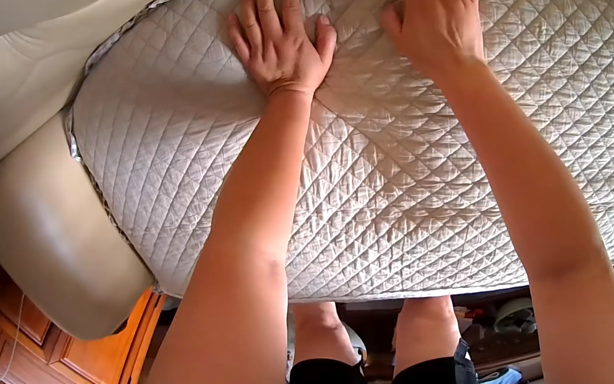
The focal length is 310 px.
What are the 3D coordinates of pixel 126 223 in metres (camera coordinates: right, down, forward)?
(-0.355, 0.054, 0.525)

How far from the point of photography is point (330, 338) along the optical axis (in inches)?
25.86

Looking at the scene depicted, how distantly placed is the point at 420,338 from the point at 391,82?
0.48 metres

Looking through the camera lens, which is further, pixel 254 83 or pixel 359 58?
pixel 254 83

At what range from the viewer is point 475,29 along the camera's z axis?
9.99 inches

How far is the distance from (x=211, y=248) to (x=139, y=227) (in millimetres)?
377

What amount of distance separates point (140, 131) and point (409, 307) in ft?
2.11

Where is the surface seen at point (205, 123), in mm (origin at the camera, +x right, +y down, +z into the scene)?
(-141, -95, 401)

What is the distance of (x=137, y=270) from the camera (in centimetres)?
61.1

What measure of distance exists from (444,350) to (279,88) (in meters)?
0.56

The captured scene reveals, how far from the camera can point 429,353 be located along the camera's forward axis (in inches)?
20.38

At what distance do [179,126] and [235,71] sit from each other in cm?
11.0

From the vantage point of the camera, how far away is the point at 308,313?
0.73m

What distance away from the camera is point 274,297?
23.6cm

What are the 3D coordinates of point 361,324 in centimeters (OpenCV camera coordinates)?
(23.3, 59.5, 127.4)

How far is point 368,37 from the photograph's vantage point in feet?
1.08

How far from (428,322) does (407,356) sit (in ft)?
0.28

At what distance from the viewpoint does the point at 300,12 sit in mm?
322

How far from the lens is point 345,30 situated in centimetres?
33.4
